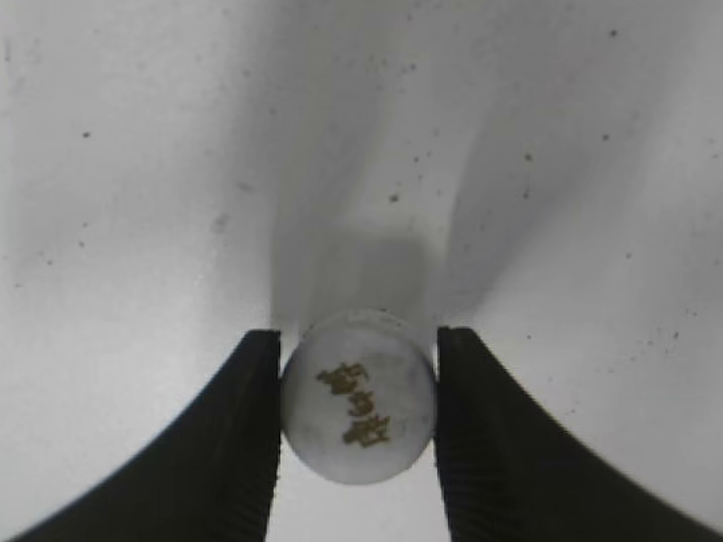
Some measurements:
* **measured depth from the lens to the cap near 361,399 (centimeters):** 11.7
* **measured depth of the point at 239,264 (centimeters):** 12.3
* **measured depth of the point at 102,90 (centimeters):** 10.9
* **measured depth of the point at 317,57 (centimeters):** 10.7
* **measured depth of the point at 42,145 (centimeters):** 11.3
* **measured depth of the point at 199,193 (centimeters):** 11.7
